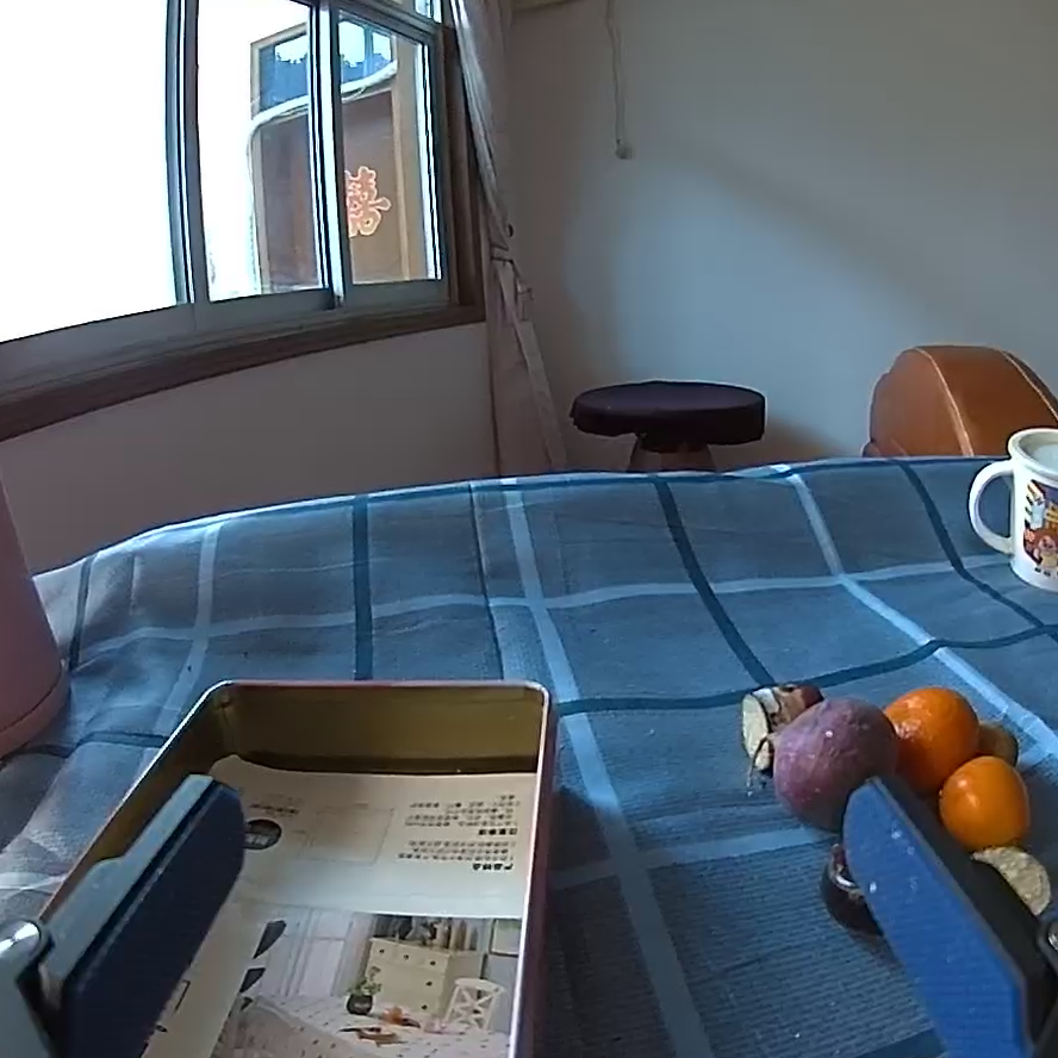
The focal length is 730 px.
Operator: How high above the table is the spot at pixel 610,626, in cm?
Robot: 0.0
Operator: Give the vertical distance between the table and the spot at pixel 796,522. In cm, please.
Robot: 2.8
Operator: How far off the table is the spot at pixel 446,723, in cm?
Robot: 2.4
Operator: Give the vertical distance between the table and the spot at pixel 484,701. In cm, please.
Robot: 3.5
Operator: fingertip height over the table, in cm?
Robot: 11.1
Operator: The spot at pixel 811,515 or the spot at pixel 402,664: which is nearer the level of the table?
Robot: spot at pixel 402,664
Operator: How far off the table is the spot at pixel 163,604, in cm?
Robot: 2.1
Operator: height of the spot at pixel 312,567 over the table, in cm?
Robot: 3.0
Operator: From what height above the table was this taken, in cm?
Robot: 19.4
